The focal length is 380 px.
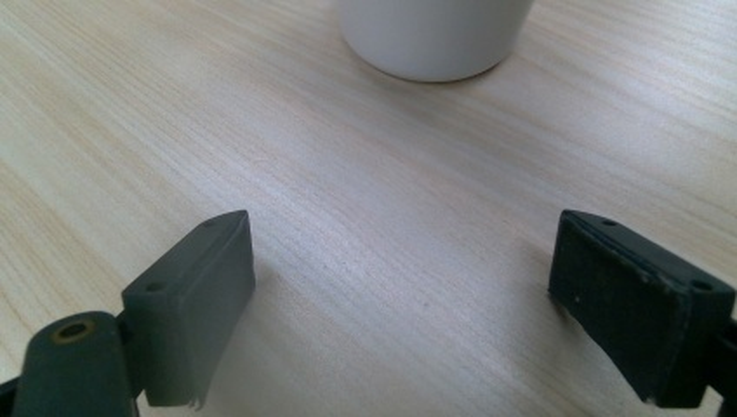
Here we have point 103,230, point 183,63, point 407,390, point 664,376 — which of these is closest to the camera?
point 664,376

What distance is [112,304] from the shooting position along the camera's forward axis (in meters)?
0.102

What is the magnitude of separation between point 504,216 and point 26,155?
15.7 centimetres

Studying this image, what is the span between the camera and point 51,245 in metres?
0.111

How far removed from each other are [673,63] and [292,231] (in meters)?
0.155

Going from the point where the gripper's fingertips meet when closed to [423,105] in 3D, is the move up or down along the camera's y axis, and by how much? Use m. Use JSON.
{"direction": "up", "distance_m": 0.043}

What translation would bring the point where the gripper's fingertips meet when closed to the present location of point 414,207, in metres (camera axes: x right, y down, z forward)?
(0.005, -0.007, 0.003)

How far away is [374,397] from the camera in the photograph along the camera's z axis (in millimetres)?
92

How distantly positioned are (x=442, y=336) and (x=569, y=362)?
0.032 m

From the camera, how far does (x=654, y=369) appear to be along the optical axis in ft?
0.208

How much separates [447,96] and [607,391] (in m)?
0.101

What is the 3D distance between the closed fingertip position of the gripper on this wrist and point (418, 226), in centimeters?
0.6

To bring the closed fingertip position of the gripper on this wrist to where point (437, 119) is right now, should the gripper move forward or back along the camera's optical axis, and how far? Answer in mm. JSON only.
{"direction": "forward", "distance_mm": 19}

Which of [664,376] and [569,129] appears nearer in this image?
[664,376]

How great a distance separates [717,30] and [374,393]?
190 millimetres

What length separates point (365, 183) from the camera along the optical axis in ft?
0.392

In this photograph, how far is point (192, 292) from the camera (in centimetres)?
6.3

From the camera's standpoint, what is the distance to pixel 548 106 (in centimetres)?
13.3

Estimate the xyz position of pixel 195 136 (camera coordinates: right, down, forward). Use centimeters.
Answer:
(-5.9, -2.4, 12.9)

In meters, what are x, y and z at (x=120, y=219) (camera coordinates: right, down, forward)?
(-0.075, 0.004, 0.114)

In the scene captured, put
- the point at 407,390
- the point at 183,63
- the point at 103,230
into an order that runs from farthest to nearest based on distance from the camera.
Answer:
the point at 183,63 > the point at 103,230 > the point at 407,390

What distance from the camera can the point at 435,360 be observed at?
9.6 cm

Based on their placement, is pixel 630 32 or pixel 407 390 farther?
pixel 630 32

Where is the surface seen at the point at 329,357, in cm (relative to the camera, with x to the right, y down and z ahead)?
(-1.0, 3.8, 9.6)

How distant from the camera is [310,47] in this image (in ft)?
0.487

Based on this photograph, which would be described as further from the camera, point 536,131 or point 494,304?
point 536,131

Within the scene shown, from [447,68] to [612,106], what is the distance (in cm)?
6.1
